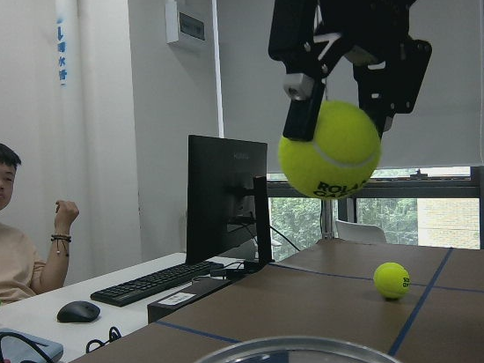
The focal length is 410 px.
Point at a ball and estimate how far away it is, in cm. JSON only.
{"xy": [327, 167], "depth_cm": 25.2}
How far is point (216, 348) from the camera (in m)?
0.615
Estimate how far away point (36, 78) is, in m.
2.348
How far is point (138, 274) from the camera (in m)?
1.429
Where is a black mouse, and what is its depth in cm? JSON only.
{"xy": [77, 312], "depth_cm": 101.6}
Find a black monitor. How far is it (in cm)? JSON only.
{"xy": [227, 193], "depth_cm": 115.0}
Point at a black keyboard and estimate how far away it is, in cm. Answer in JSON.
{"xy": [121, 294], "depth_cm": 115.9}
